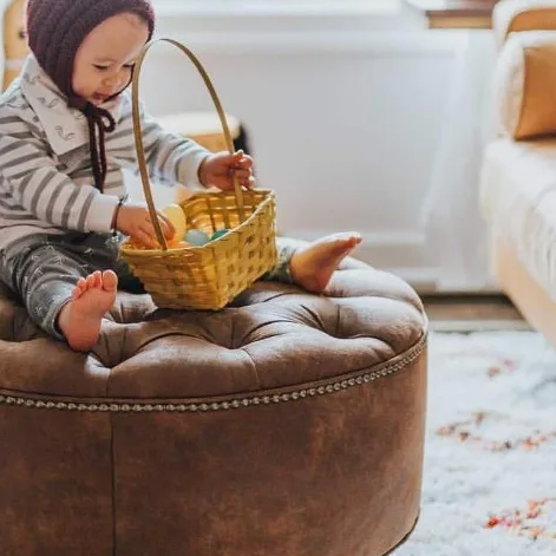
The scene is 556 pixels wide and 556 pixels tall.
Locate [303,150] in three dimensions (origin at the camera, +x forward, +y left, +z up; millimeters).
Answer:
(3389, -68, 333)

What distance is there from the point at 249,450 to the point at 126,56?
639mm

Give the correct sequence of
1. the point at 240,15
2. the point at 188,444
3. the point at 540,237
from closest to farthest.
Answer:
the point at 188,444 < the point at 540,237 < the point at 240,15

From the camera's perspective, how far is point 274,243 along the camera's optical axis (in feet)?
6.28

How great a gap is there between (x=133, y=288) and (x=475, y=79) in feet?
4.91

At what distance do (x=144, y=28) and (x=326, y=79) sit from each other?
4.82 ft

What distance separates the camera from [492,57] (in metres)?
3.20

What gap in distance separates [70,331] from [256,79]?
175 centimetres

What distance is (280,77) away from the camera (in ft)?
10.9

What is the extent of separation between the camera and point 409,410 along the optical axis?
1778mm

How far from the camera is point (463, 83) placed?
3231 mm

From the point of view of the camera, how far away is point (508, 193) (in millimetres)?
2698

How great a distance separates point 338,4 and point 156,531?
2.09 m

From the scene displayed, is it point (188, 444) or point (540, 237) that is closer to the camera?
point (188, 444)

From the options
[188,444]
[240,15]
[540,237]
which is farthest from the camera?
[240,15]

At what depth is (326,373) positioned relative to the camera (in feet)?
5.46

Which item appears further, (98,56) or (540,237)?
(540,237)

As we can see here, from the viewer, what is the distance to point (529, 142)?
9.17ft

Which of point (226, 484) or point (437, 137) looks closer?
point (226, 484)

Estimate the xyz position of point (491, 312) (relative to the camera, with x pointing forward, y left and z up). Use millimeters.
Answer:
(3281, -537, -86)

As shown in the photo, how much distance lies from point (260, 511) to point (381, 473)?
0.62ft

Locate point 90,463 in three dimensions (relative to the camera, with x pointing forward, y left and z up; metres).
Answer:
(1.61, 0.23, -0.23)

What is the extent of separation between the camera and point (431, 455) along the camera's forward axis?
7.77 feet
